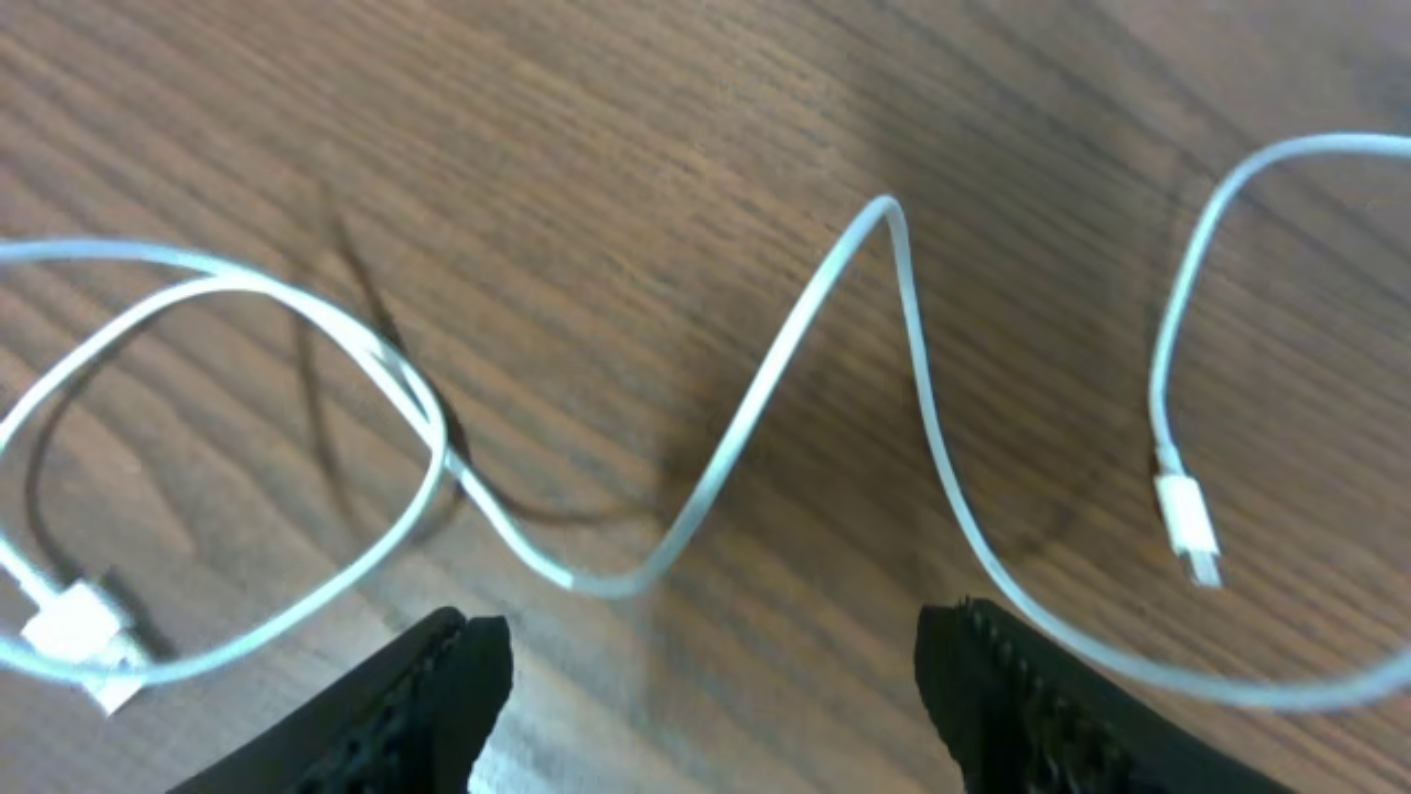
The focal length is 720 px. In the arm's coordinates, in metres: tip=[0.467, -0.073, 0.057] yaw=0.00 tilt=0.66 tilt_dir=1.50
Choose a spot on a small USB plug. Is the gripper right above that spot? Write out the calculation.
Small USB plug: at (76, 631)
Where the gripper would land: (689, 607)
Gap right in the picture ≈ -0.131 m
Gap up in the picture ≈ -0.007 m
Picture right, in the arm's axes = (cos(yaw), sin(yaw)) = (cos(0.00), sin(0.00)) = (1.000, 0.000)
Picture up, in the arm's axes = (-sin(yaw), cos(yaw)) = (0.000, 1.000)
Move = gap right × picture right + gap up × picture up = -0.131 × (1.000, 0.000) + (-0.007) × (0.000, 1.000) = (-0.131, -0.007) m
Goal = tip + move = (0.467, -0.073) + (-0.131, -0.007) = (0.336, -0.080) m
Distance to move = √((-0.131)² + (-0.007)²) = 0.131 m
Lined up (within 0.02 m)? 0.131 ≥ 0.02, so no
